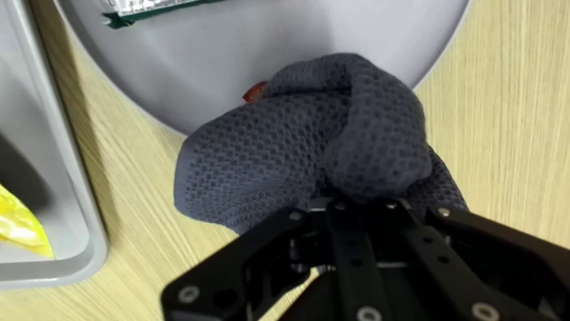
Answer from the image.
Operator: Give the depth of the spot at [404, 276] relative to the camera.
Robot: It's about 9.1 cm away.
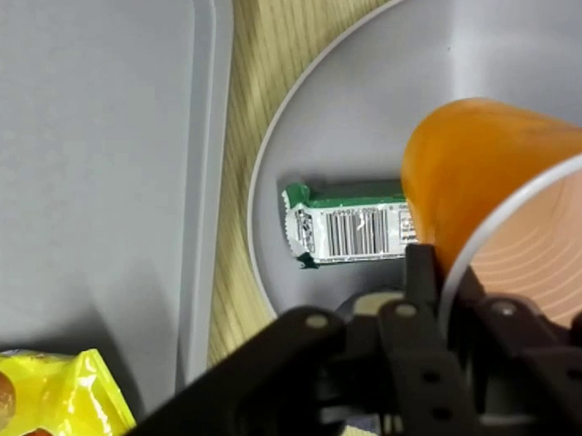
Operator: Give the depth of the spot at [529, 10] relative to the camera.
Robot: It's about 28.7 cm away.
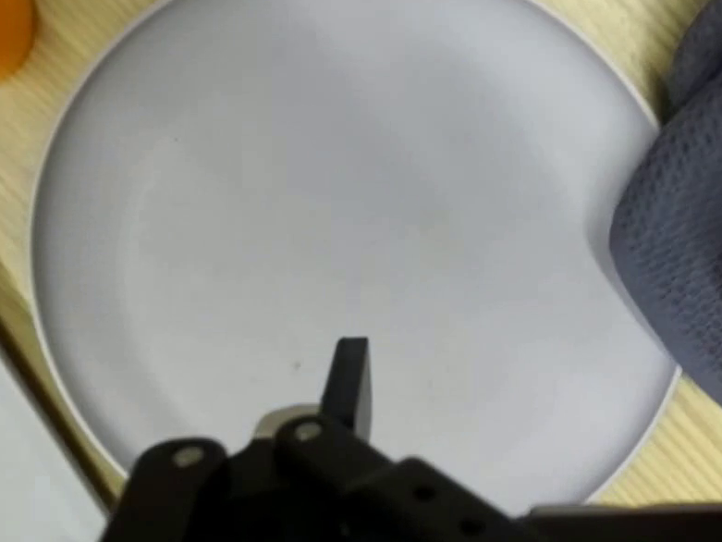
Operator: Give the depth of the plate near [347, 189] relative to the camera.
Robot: It's about 27.2 cm away.
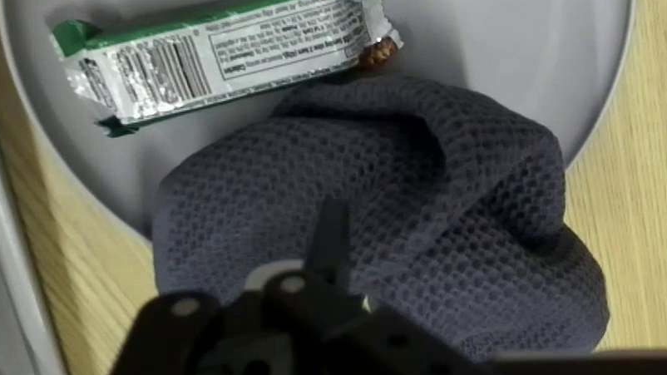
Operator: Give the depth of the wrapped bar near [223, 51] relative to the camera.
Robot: It's about 24.4 cm away.
